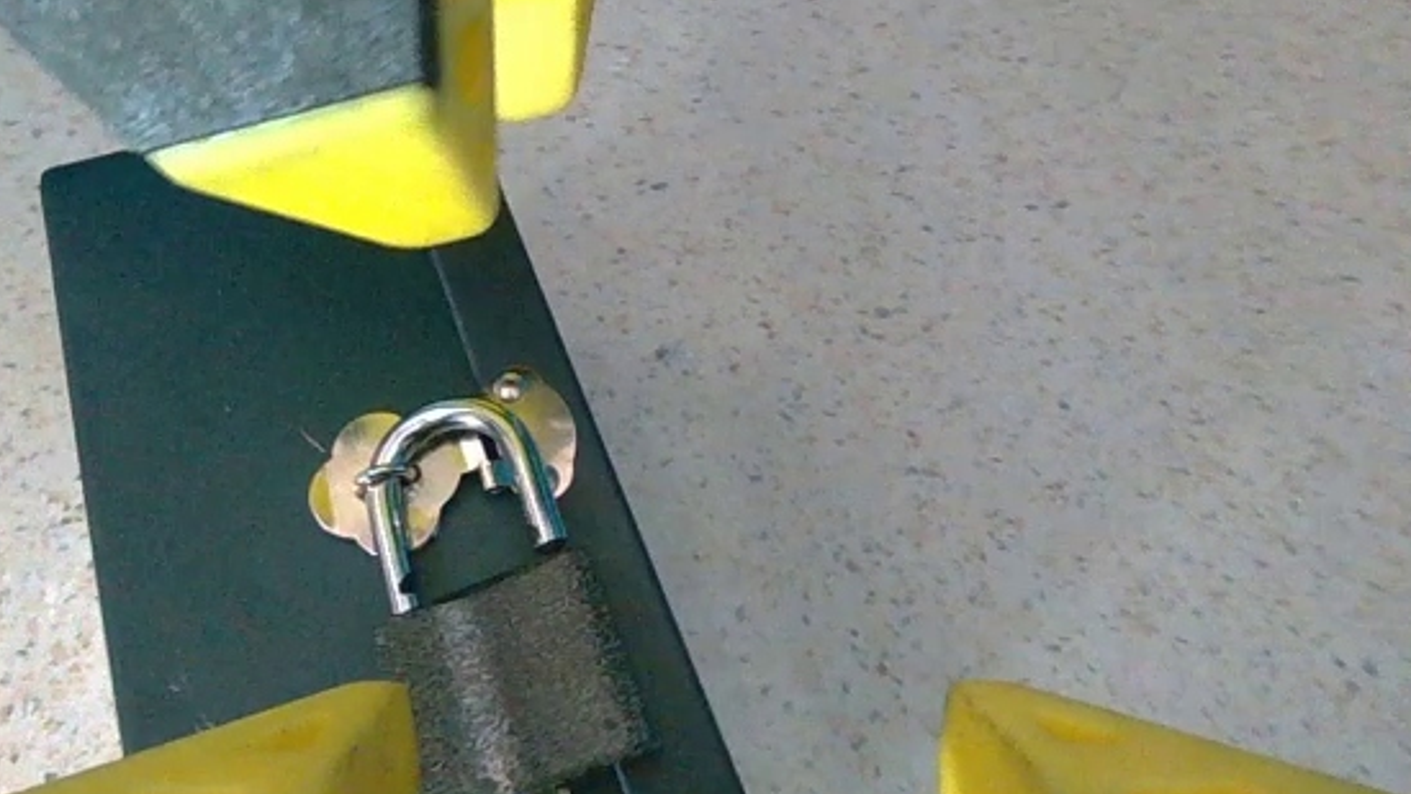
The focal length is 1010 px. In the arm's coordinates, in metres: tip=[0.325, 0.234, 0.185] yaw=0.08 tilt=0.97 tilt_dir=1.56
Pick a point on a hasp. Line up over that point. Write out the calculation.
Hasp: at (335, 479)
Going straight down, the gripper lands at: (634, 787)
Offset right in the image ≈ -0.045 m
Offset up in the image ≈ 0.043 m
Image right, in the arm's axes = (cos(yaw), sin(yaw)) = (cos(0.08), sin(0.08)) = (0.997, 0.080)
Image up, in the arm's axes = (-sin(yaw), cos(yaw)) = (-0.080, 0.997)
Move = offset right × image right + offset up × image up = -0.045 × (0.997, 0.080) + 0.043 × (-0.080, 0.997) = (-0.048, 0.039) m
New position = tip + move = (0.325, 0.234) + (-0.048, 0.039) = (0.277, 0.273) m
Distance to move = √((-0.048)² + 0.039²) = 0.062 m
Lined up before moving (within 0.02 m)? 0.062 ≥ 0.02, so no
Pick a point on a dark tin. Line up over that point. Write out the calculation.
Dark tin: at (194, 379)
Going straight down, the gripper lands at: (634, 787)
Offset right in the image ≈ -0.070 m
Offset up in the image ≈ 0.059 m
Image right, in the arm's axes = (cos(yaw), sin(yaw)) = (cos(0.08), sin(0.08)) = (0.997, 0.080)
Image up, in the arm's axes = (-sin(yaw), cos(yaw)) = (-0.080, 0.997)
Move = offset right × image right + offset up × image up = -0.070 × (0.997, 0.080) + 0.059 × (-0.080, 0.997) = (-0.075, 0.053) m
New position = tip + move = (0.325, 0.234) + (-0.075, 0.053) = (0.250, 0.287) m
Distance to move = √((-0.075)² + 0.053²) = 0.092 m
Lined up before moving (within 0.02 m)? 0.092 ≥ 0.02, so no
